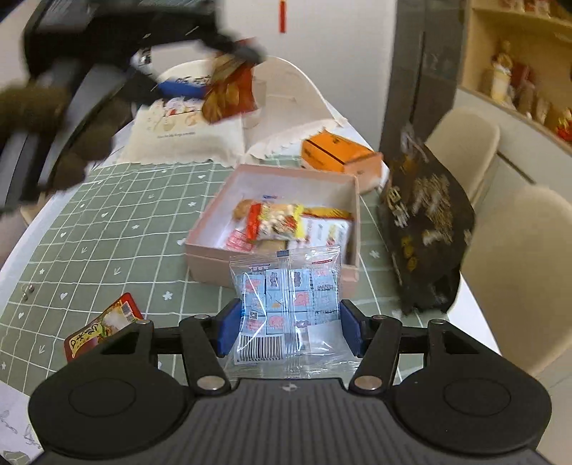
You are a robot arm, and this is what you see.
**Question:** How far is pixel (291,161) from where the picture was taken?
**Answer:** About 58.4 cm.

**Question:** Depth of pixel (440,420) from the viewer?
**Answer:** 3.9 cm from the camera.

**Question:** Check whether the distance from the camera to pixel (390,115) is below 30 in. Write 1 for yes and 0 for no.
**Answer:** 0

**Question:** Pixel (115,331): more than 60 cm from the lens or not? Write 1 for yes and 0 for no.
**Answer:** 0

